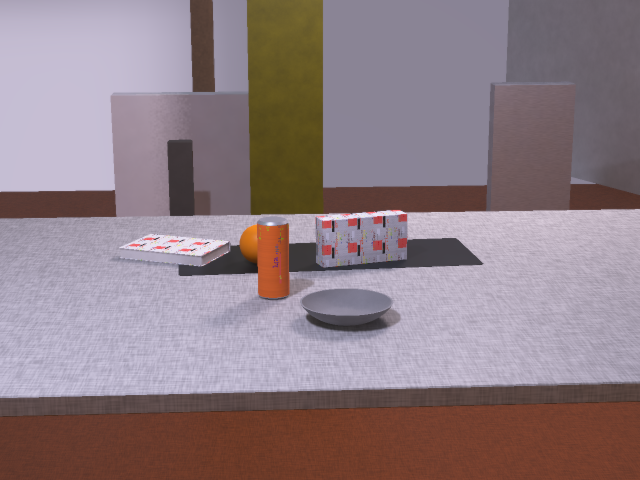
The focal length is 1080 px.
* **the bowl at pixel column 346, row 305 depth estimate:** 1.77 m
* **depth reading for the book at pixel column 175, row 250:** 2.07 m
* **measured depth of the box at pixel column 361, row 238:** 2.03 m
